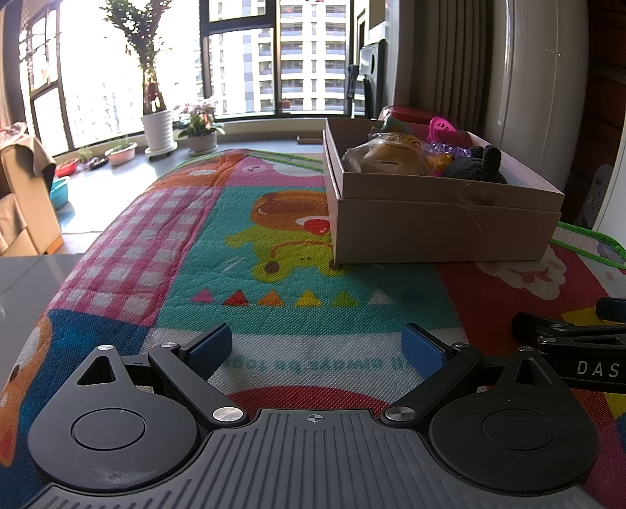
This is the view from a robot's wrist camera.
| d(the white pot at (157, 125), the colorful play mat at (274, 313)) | 2.53 m |
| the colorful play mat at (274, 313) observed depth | 0.17 m |
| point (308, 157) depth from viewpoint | 0.40 m |
